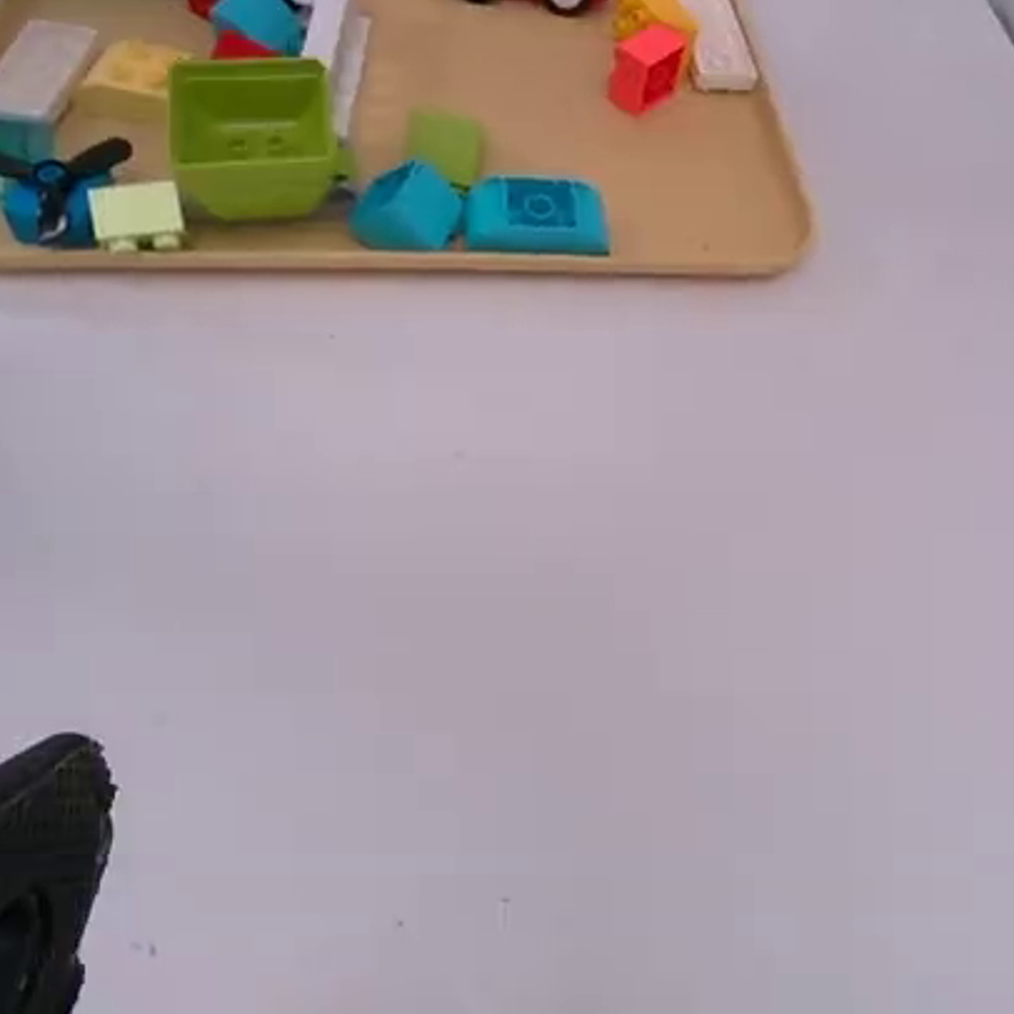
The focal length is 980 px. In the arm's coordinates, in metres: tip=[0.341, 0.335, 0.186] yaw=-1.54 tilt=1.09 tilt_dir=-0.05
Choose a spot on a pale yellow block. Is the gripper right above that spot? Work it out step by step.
Pale yellow block: at (128, 83)
Spot straight below the gripper: (469, 1012)
Error right in the picture ≈ -0.176 m
Error up in the picture ≈ 0.351 m
Picture right, in the arm's axes = (cos(yaw), sin(yaw)) = (cos(-1.54), sin(-1.54)) = (0.031, -1.000)
Picture up, in the arm's axes = (-sin(yaw), cos(yaw)) = (1.000, 0.031)
Move = error right * picture right + error up * picture up = -0.176 * (0.031, -1.000) + 0.351 * (1.000, 0.031) = (0.346, 0.187) m
New position = tip + move = (0.341, 0.335) + (0.346, 0.187) = (0.687, 0.522) m
Length of the move = sqrt(0.346^2 + 0.187^2) = 0.393 m
Lined up (within 0.02 m)? 0.393 >= 0.02, so no
